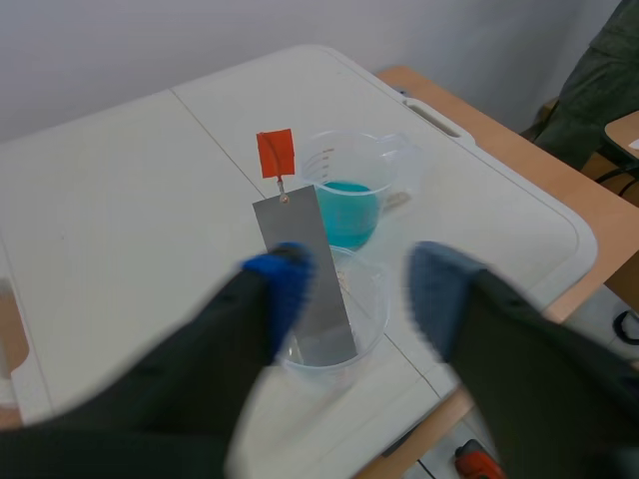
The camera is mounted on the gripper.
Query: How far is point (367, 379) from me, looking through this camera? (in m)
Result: 0.311 m
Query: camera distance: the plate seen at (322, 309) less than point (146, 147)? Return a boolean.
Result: true
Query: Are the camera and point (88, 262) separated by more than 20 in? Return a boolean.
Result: false
